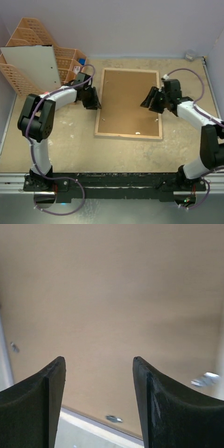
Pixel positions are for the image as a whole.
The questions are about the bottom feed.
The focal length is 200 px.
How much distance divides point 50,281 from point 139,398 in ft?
0.628

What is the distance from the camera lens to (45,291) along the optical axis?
26.1 cm

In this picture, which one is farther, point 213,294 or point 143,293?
point 143,293

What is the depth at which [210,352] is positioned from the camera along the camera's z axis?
0.180 metres

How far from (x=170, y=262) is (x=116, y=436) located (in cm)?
22.0

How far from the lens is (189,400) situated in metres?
0.071

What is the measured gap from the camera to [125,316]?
0.693 ft

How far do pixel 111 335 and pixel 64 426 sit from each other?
0.195 metres

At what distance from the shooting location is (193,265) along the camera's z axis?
16.8 centimetres

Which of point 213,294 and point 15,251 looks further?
point 15,251

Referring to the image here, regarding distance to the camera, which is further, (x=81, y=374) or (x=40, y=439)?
(x=81, y=374)

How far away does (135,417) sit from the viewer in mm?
242

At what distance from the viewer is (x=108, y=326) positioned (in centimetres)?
22.5

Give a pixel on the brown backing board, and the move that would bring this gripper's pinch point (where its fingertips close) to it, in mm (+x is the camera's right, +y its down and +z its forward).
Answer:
(109,294), offset (7, -62, 65)

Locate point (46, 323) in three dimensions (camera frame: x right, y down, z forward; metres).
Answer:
(-0.091, -0.017, 0.276)

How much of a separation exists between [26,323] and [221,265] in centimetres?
25.6

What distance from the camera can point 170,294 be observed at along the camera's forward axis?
18.4cm

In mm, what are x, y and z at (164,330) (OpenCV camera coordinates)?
(49, -5, 195)
